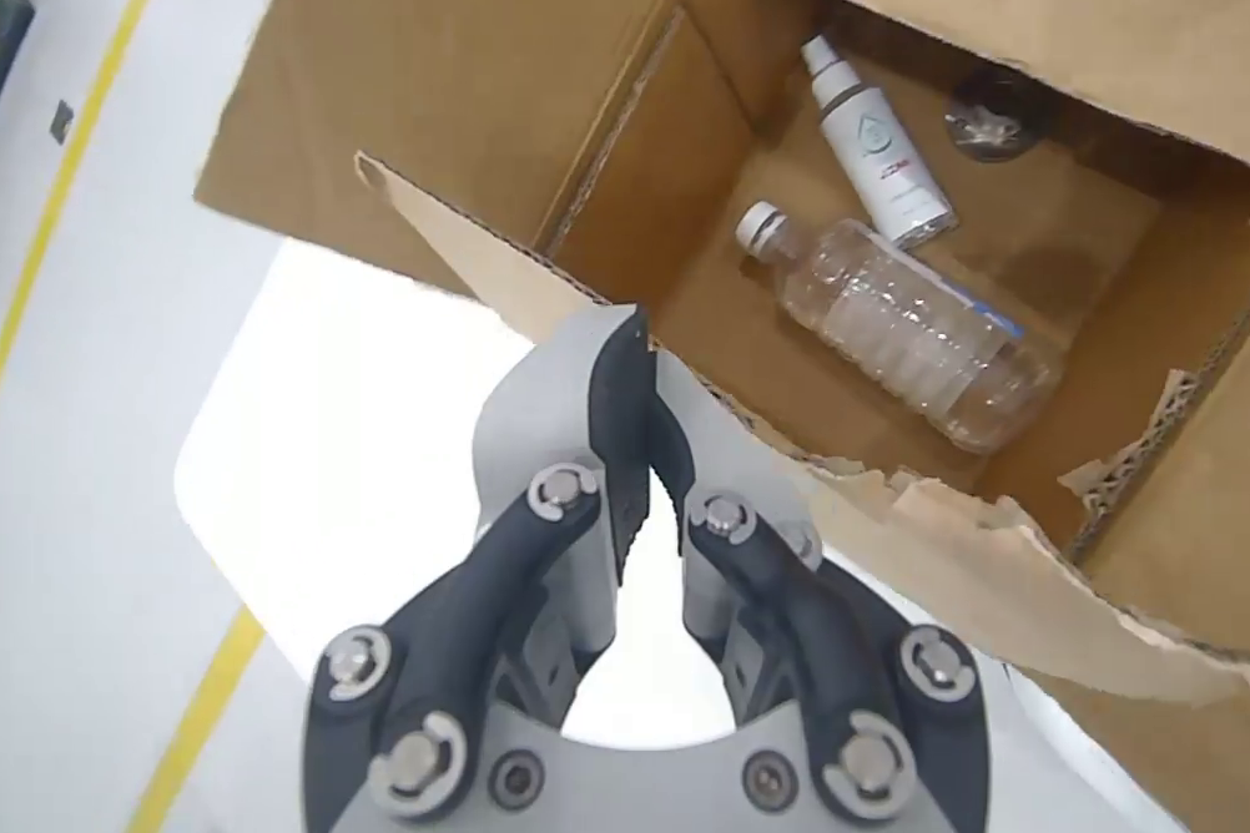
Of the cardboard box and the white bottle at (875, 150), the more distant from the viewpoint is the white bottle.
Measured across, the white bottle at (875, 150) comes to 3.6 cm.
